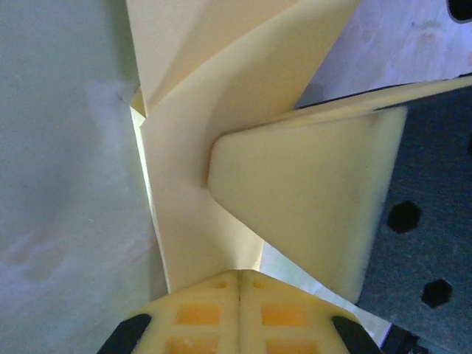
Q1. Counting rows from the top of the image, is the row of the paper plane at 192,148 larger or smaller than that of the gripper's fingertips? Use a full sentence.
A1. The row number is smaller for the paper plane at 192,148.

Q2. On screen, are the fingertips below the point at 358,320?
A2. No.

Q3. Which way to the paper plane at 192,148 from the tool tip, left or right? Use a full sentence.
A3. Relative to the end effector, the paper plane at 192,148 falls on the left.

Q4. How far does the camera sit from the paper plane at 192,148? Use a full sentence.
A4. From the lens, the paper plane at 192,148 is about 68 mm away.

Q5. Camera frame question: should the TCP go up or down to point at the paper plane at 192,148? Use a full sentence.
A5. To line up on the paper plane at 192,148, the camera view shows the gripper should go up.

